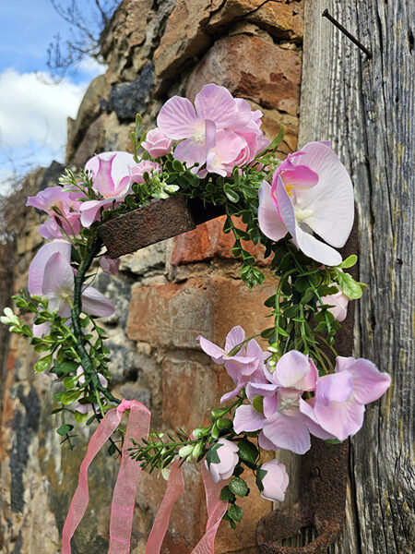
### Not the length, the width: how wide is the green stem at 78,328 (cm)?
I'd say 0.6 centimetres.

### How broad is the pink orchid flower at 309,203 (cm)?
The pink orchid flower at 309,203: about 8.2 centimetres.

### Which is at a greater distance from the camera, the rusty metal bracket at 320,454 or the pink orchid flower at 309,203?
That's the rusty metal bracket.

